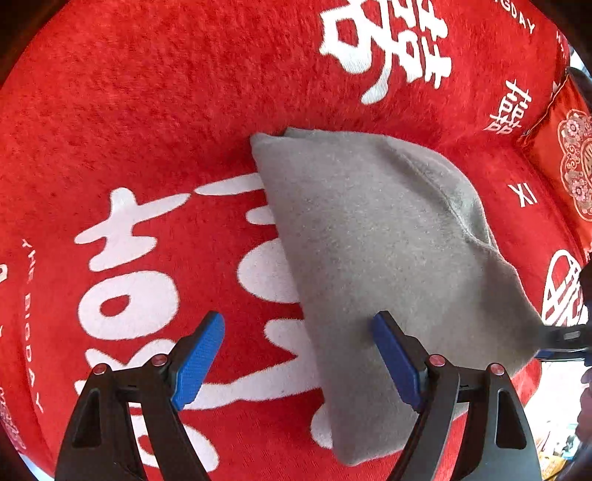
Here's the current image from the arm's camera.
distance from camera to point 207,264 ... 19 cm
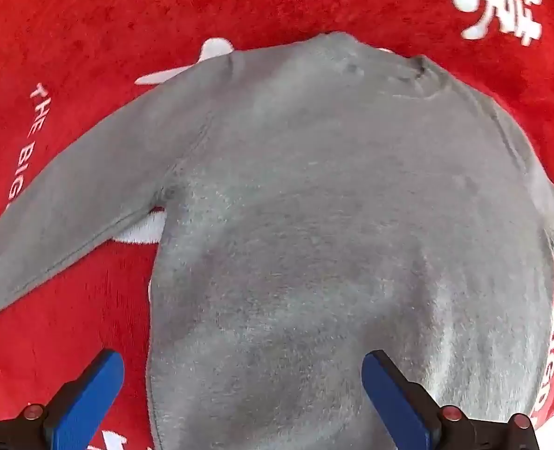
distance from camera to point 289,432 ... 16 cm
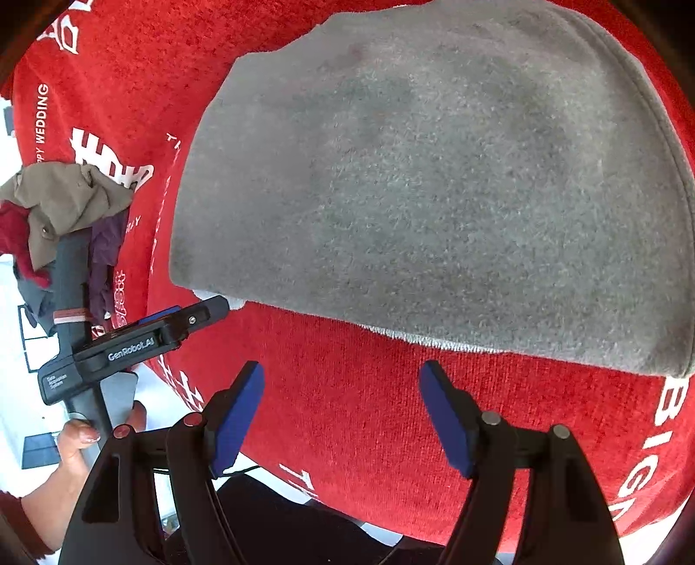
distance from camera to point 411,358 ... 15 cm
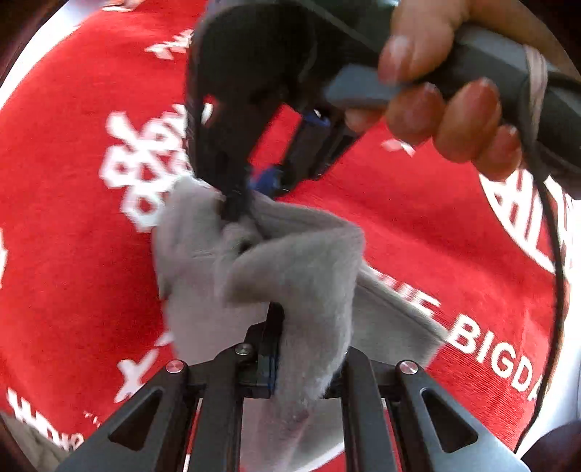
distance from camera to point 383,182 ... 32 cm
